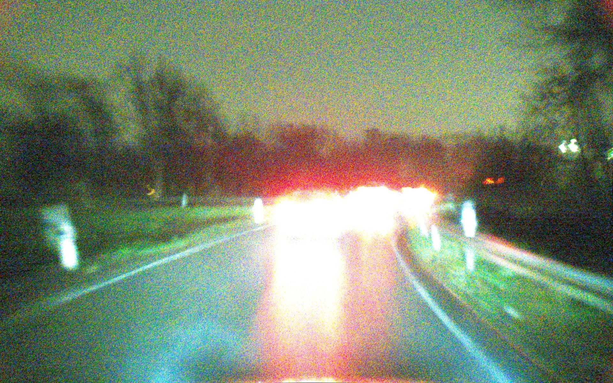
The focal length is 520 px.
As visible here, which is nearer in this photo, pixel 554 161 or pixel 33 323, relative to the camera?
pixel 33 323

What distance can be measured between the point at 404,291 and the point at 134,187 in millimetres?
63637

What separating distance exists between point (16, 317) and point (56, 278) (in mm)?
2890

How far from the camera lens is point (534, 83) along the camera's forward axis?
428 inches

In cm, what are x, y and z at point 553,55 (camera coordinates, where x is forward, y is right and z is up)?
(1033, 485, 255)

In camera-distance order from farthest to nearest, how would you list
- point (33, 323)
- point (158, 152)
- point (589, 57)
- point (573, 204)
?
point (158, 152) → point (573, 204) → point (589, 57) → point (33, 323)

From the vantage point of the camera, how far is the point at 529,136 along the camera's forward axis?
937 inches

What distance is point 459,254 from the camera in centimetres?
1198

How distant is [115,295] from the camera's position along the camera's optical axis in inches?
292

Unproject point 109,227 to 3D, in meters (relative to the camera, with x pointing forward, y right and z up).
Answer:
(24.59, -9.64, -1.79)

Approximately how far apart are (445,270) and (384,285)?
1.88 metres

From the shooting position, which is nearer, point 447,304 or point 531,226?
point 447,304

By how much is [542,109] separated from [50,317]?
1125cm

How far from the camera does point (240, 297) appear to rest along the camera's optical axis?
7.22 metres

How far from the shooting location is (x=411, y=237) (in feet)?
54.2

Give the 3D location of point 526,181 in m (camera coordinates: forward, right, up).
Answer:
(13.61, 5.68, 0.17)

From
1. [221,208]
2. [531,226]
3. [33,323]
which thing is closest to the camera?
[33,323]

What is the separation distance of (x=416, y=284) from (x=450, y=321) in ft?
7.86

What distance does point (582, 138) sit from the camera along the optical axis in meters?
12.7

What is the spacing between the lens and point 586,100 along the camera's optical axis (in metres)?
11.8

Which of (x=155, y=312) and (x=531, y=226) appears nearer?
(x=155, y=312)

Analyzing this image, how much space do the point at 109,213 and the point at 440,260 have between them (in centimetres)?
2496

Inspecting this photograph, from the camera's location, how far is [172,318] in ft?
20.4
